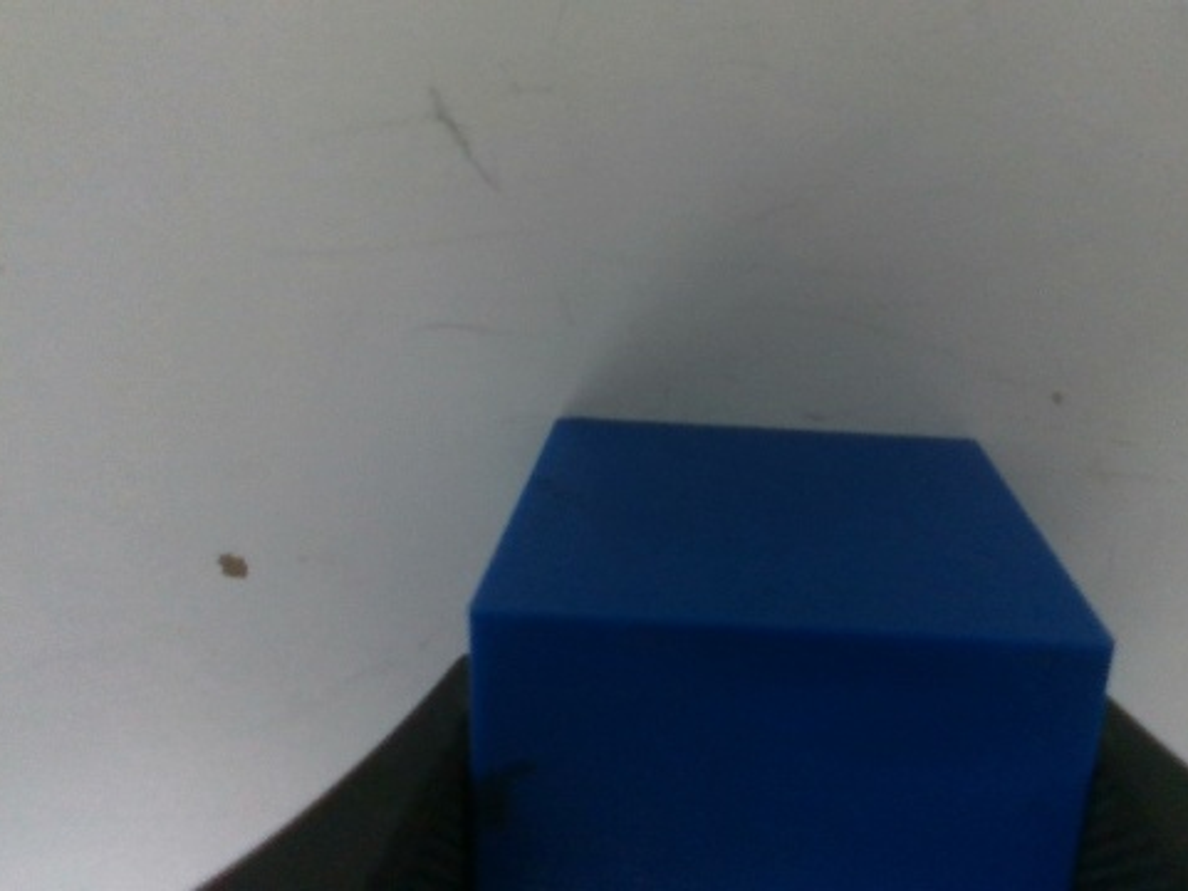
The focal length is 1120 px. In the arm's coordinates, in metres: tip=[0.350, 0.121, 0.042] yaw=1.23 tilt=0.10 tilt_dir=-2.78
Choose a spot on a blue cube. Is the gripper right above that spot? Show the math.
Blue cube: pixel (790, 644)
Going straight down, the gripper lands at: (758, 741)
Gap right in the picture ≈ 0.003 m
Gap up in the picture ≈ 0.021 m
Picture right, in the arm's axes = (cos(yaw), sin(yaw)) = (cos(1.23), sin(1.23)) = (0.334, 0.942)
Picture up, in the arm's axes = (-sin(yaw), cos(yaw)) = (-0.942, 0.334)
Move = gap right × picture right + gap up × picture up = 0.003 × (0.334, 0.942) + 0.021 × (-0.942, 0.334) = (-0.019, 0.010) m
Target = tip + move = (0.350, 0.121) + (-0.019, 0.010) = (0.331, 0.131) m
Distance to move = √((-0.019)² + 0.010²) = 0.021 m
Lined up (within 0.02 m)? 0.021 ≥ 0.02, so no
